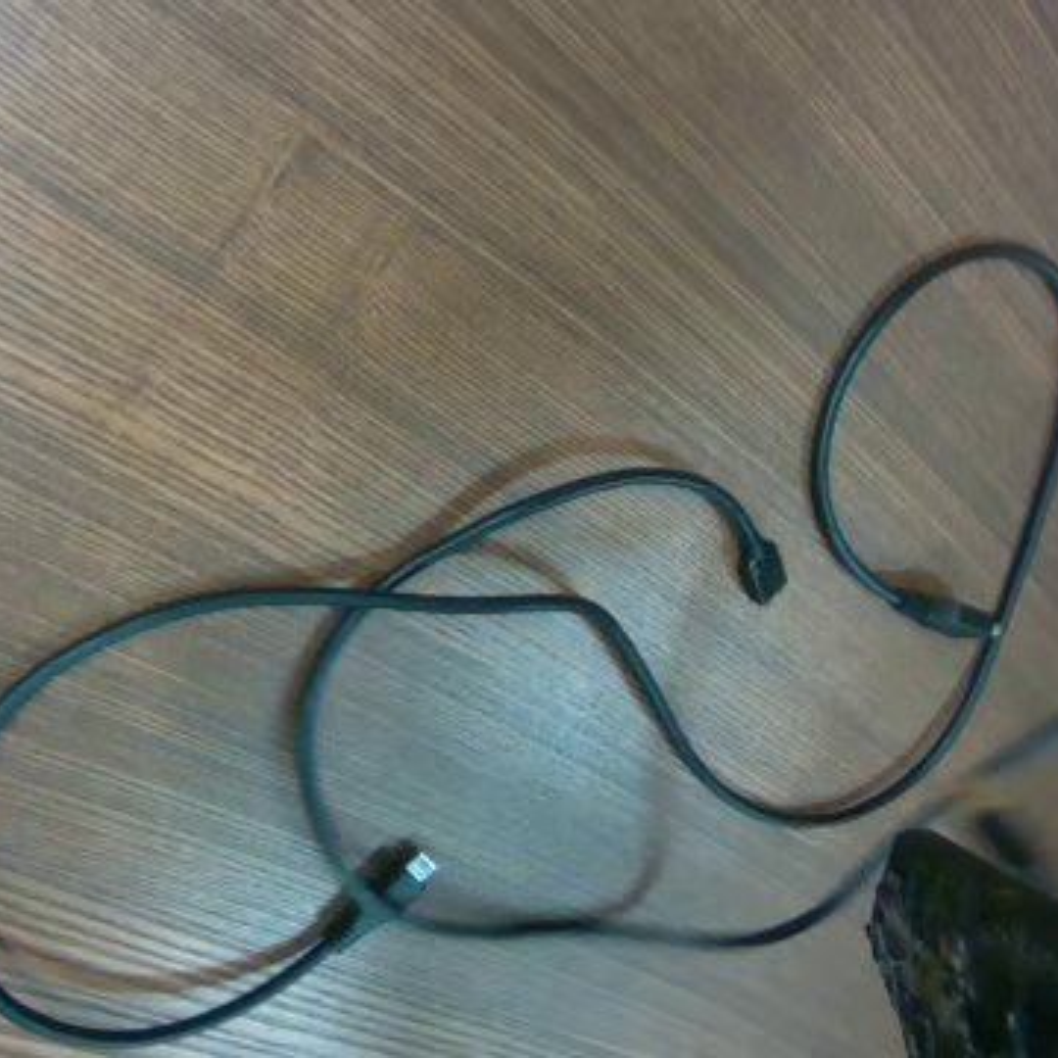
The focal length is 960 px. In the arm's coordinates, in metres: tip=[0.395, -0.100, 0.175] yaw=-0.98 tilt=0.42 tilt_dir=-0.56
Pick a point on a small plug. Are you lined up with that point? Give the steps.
Small plug: pixel (398, 868)
Going straight down, the gripper lands at: (178, 469)
Error right in the picture ≈ 0.066 m
Error up in the picture ≈ -0.148 m
Picture right, in the arm's axes = (cos(yaw), sin(yaw)) = (cos(-0.98), sin(-0.98)) = (0.557, -0.830)
Picture up, in the arm's axes = (-sin(yaw), cos(yaw)) = (0.830, 0.557)
Move = error right × picture right + error up × picture up = 0.066 × (0.557, -0.830) + (-0.148) × (0.830, 0.557) = (-0.086, -0.137) m
New position = tip + move = (0.395, -0.100) + (-0.086, -0.137) = (0.309, -0.237) m
Distance to move = √((-0.086)² + (-0.137)²) = 0.162 m
Lined up (within 0.02 m)? 0.162 ≥ 0.02, so no
